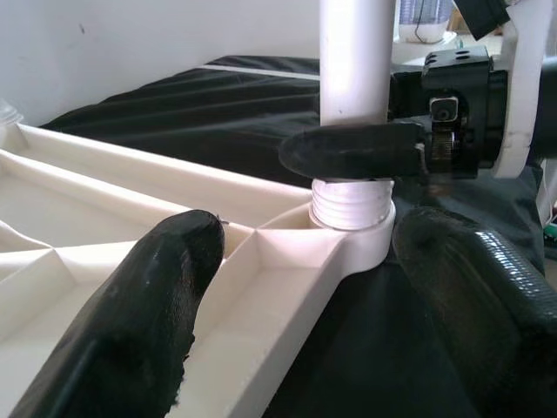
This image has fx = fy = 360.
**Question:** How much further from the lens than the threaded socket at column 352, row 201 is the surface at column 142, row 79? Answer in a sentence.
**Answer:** With the threaded socket at column 352, row 201 set to zero depth, the surface at column 142, row 79 sits at 41.6 centimeters.

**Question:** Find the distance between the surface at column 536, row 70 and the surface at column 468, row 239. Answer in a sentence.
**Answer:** The Euclidean distance from the surface at column 536, row 70 to the surface at column 468, row 239 measures 11.7 centimeters.

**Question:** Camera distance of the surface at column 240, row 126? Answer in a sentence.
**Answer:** In this image, the depth of the surface at column 240, row 126 is roughly 42.2 centimeters.

